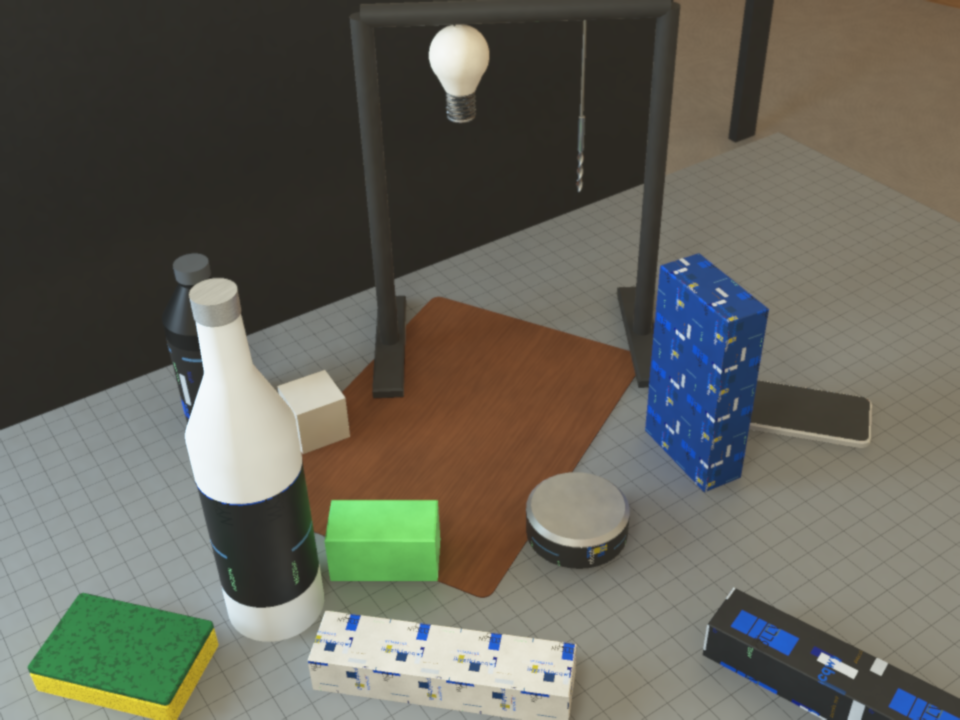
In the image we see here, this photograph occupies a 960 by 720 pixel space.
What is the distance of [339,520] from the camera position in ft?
2.947

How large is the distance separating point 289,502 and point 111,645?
0.181 metres

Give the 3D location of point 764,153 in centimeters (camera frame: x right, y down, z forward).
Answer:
(37.1, -27.0, 147.1)

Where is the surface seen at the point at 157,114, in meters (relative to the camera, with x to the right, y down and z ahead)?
(-0.359, -0.273, 1.254)

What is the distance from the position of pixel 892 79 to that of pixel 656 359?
2.874m

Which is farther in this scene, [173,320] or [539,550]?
[173,320]

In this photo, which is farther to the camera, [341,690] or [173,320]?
[173,320]

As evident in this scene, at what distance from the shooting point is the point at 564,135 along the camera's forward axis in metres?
1.625

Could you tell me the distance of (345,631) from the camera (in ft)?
2.722

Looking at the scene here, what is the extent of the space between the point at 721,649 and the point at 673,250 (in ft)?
1.883

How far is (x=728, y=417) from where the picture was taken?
93.9 cm

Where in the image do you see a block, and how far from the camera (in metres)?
(383, 540), 0.881 metres

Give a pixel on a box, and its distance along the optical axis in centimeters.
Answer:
(443,667), 80.3 centimeters

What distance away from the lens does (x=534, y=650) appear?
2.665 feet

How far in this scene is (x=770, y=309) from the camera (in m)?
1.197

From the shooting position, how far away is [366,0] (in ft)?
4.366

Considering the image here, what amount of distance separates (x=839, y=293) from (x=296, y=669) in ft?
2.337

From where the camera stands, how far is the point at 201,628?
84.5 centimetres

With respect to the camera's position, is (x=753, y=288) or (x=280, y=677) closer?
(x=280, y=677)
